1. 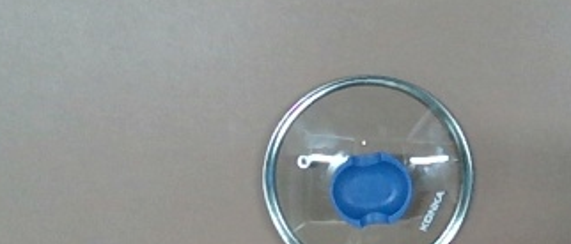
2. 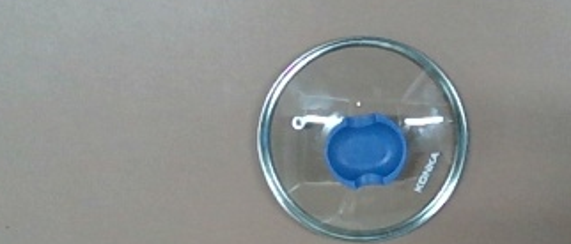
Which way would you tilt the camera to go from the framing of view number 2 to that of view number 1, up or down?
up

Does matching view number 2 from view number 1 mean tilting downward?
yes

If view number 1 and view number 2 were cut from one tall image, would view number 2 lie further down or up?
down

